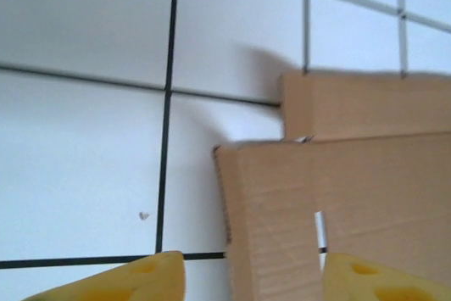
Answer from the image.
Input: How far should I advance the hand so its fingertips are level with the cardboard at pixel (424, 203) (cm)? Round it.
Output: around 16 cm
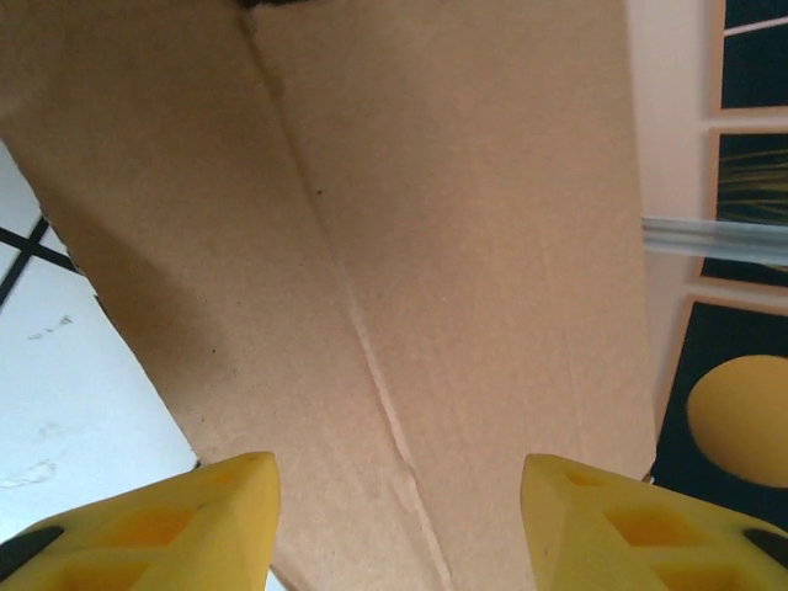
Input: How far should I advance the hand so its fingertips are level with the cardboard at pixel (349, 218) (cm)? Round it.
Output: around 6 cm
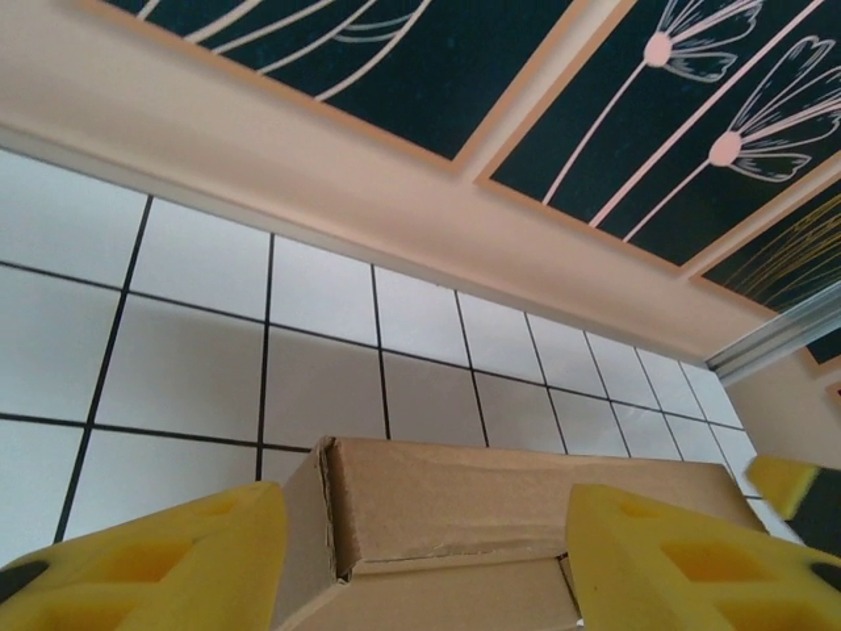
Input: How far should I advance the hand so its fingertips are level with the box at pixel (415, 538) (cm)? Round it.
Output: around 6 cm
